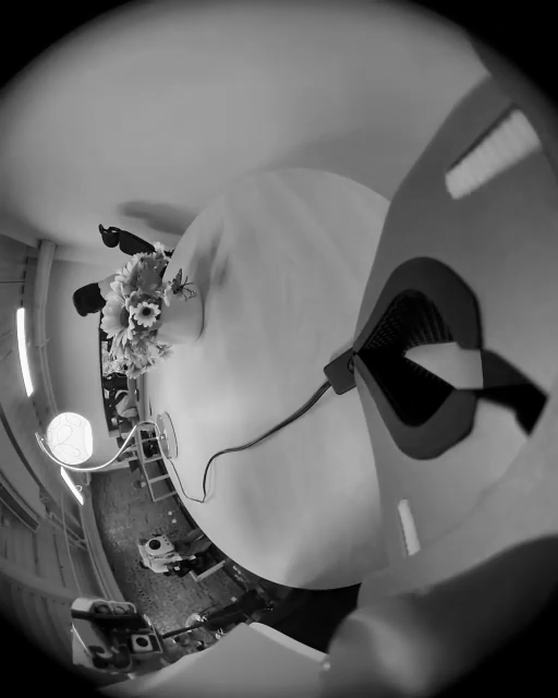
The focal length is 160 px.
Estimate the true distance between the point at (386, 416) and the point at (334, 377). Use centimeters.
Around 4.7 centimeters, point to point.

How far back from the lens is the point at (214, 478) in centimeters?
About 24.7 centimeters.

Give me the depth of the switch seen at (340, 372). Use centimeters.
Its depth is about 10.8 centimeters.

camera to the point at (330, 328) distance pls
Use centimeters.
Its depth is about 12.4 centimeters.

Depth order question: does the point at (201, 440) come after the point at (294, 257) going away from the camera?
Yes.

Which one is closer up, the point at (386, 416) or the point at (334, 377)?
Looks like the point at (386, 416).

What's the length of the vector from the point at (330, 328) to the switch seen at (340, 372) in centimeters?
Best guess: 3.6 centimeters.

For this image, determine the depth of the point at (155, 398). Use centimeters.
Roughly 56.2 centimeters.

